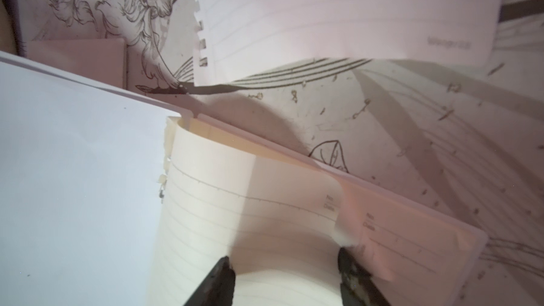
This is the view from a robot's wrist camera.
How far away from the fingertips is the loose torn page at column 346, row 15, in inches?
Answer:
About 4.4in from the loose torn page at column 346, row 15.
